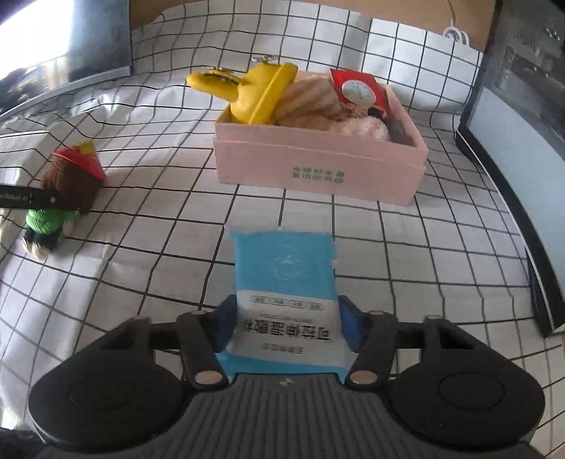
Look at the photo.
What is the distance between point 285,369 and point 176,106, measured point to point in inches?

15.1 inches

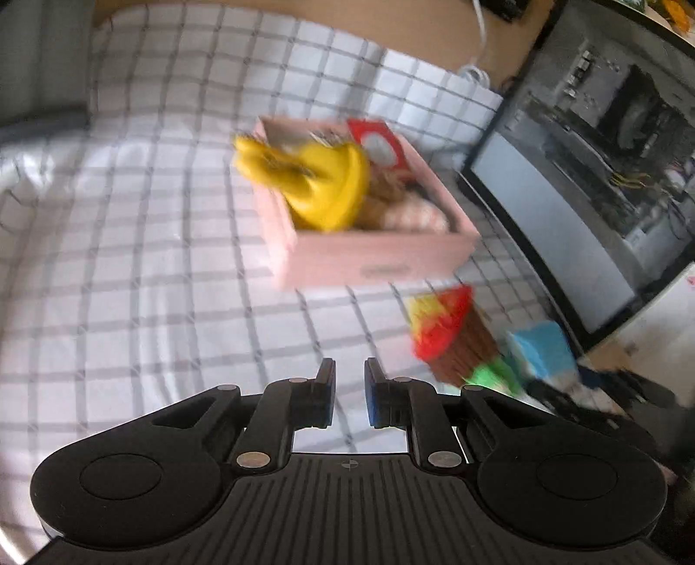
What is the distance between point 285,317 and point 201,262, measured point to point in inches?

3.6 inches

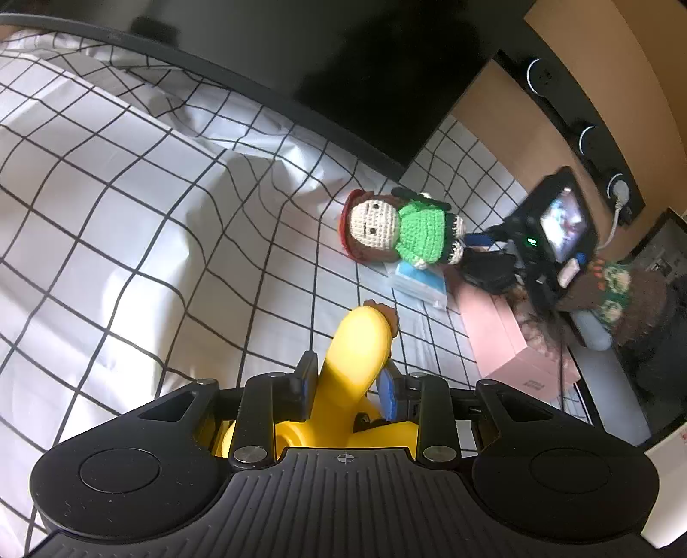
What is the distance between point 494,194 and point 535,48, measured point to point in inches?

10.0 inches

